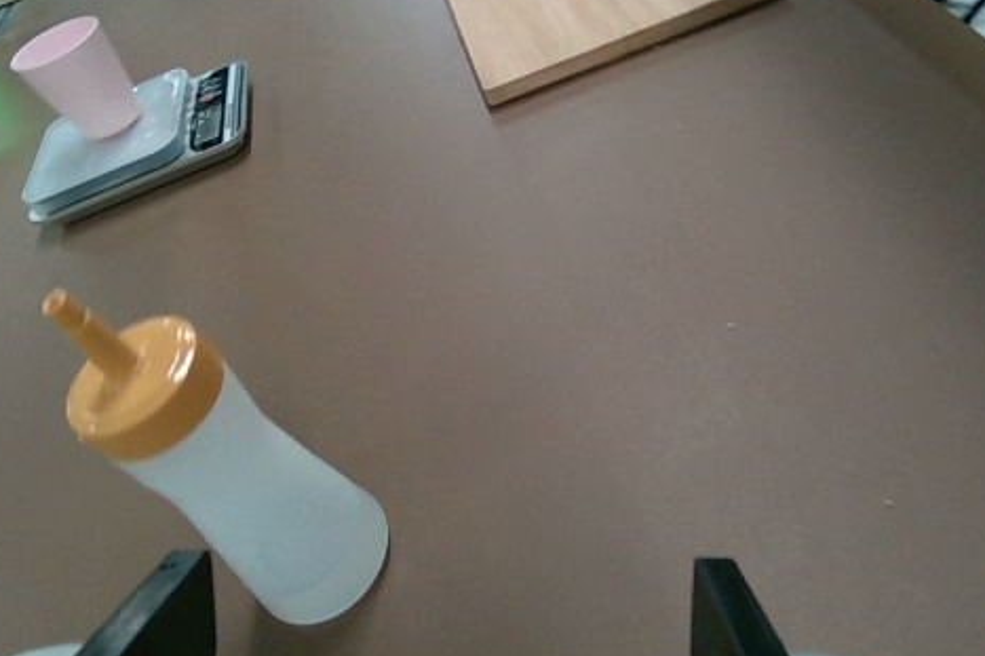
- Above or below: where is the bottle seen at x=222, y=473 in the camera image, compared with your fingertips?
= above
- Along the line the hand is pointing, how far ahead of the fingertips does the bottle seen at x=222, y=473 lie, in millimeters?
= 147
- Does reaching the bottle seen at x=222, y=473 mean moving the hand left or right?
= left
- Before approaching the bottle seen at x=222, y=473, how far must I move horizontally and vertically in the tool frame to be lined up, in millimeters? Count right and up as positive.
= (-100, -33)
